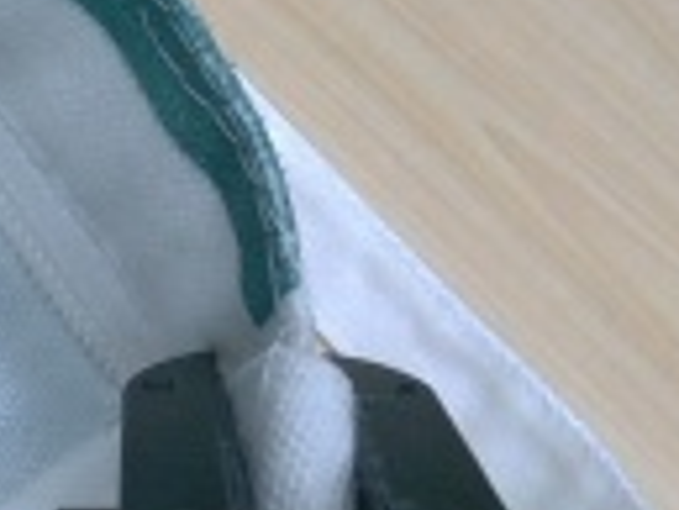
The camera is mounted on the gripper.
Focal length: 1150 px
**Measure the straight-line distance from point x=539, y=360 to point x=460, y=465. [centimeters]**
16.1

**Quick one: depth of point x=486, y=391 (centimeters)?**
22.2

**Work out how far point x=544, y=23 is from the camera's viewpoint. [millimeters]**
291

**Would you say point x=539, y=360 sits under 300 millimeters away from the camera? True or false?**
true

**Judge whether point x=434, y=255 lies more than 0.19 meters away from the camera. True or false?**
true

